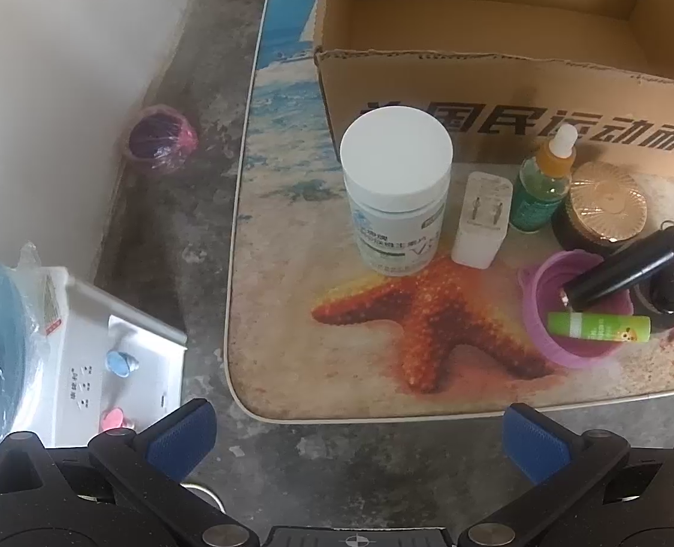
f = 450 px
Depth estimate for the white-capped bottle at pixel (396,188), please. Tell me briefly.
The range from the camera to the white-capped bottle at pixel (396,188) is 204 mm.

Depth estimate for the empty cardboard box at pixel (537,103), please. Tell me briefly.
The range from the camera to the empty cardboard box at pixel (537,103) is 232 mm.

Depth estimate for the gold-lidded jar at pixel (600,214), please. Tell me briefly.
The range from the camera to the gold-lidded jar at pixel (600,214) is 257 mm.

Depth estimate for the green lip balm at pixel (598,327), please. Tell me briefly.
The range from the camera to the green lip balm at pixel (598,327) is 249 mm.

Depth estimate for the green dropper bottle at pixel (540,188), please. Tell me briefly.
The range from the camera to the green dropper bottle at pixel (540,188) is 250 mm.

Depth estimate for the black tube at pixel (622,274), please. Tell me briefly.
The range from the camera to the black tube at pixel (622,274) is 251 mm.

